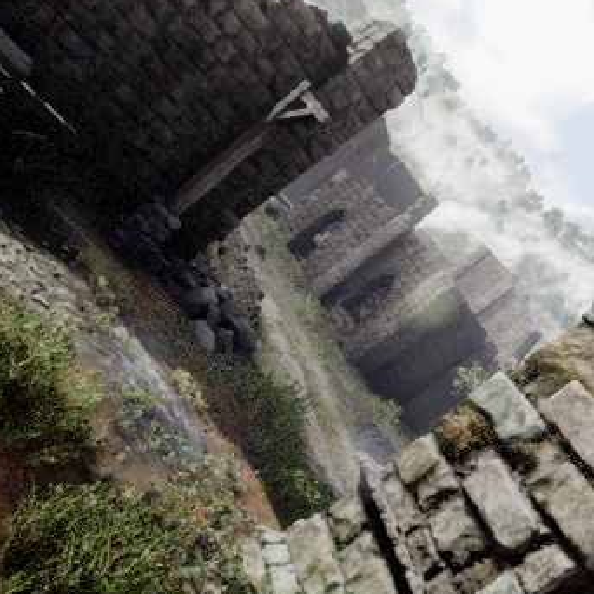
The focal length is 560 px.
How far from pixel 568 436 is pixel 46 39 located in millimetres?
10968

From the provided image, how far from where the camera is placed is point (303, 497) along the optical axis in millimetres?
9601

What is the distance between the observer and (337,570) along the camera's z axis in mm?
6663

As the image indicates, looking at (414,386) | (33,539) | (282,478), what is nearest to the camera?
(33,539)

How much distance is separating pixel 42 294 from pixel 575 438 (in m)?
6.94

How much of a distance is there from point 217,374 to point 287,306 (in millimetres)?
10771

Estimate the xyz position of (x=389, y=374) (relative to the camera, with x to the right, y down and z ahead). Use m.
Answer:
(4.50, 3.74, 26.08)

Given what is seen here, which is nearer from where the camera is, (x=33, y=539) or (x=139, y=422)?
(x=33, y=539)

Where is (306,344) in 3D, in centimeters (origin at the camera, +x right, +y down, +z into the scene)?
(42, 172, 1947)

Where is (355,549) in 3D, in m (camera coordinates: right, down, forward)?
(0.73, 3.21, 6.69)

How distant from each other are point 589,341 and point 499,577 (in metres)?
3.06

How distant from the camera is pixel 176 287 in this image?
42.1 feet

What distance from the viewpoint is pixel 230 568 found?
7.07 meters

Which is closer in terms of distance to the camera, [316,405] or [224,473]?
[224,473]

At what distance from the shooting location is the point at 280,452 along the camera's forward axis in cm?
1075

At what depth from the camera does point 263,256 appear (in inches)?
950

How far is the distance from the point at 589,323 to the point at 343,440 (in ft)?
31.3

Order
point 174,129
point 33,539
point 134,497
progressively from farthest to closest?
point 174,129 → point 134,497 → point 33,539

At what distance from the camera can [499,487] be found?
19.2 feet

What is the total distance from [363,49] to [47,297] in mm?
8319

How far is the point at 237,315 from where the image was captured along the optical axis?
14016 millimetres

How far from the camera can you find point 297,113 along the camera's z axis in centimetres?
1072

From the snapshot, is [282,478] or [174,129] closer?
[282,478]
